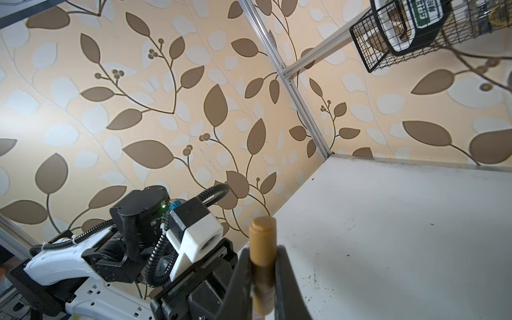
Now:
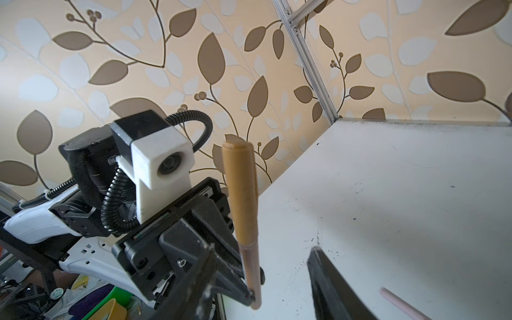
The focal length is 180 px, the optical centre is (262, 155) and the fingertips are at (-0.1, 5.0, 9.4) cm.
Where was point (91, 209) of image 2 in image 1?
[122, 258]
